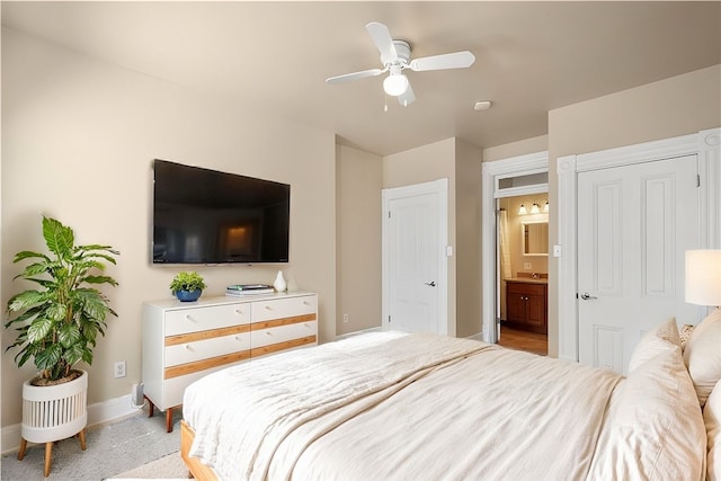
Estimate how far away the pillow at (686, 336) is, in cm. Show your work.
Endpoints: (694, 325), (682, 349)
True size ≈ 15.7 cm
Size in the image = √((694 − 682)² + (349 − 325)²) = 27 px
Focal length ≈ 350 px
Depth = focal length × true size / size in the image = 350 × 15.7 / 27 = 203.5 cm
